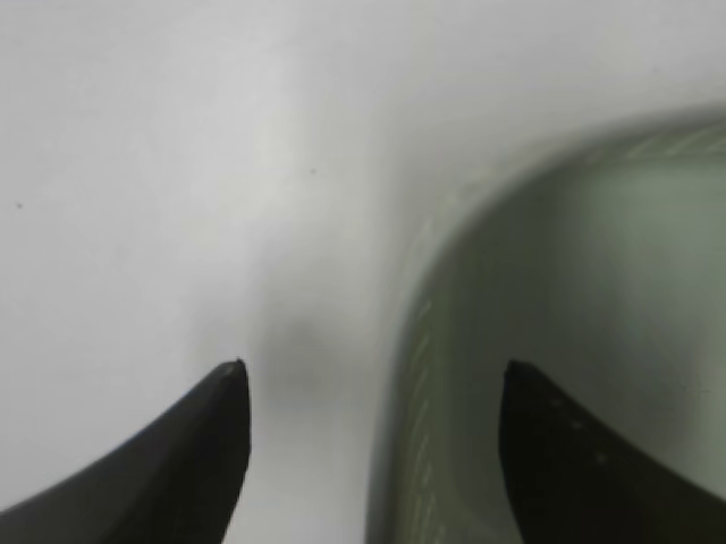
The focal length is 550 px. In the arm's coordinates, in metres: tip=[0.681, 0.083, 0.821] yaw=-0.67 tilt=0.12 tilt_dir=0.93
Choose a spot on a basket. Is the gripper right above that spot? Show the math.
Basket: at (545, 307)
Where the gripper would land: (374, 322)
Offset right in the image ~ 0.049 m
Offset up in the image ~ 0.007 m
Image right, in the arm's axes = (cos(yaw), sin(yaw)) = (cos(-0.67), sin(-0.67)) = (0.784, -0.621)
Image up, in the arm's axes = (-sin(yaw), cos(yaw)) = (0.621, 0.784)
Move = offset right * image right + offset up * image up = 0.049 * (0.784, -0.621) + 0.007 * (0.621, 0.784) = (0.043, -0.025) m
New position = tip + move = (0.681, 0.083) + (0.043, -0.025) = (0.724, 0.058) m
Distance to move = sqrt(0.043**2 + (-0.025)**2) = 0.050 m
Lined up (within 0.02 m)? 0.050 >= 0.02, so no
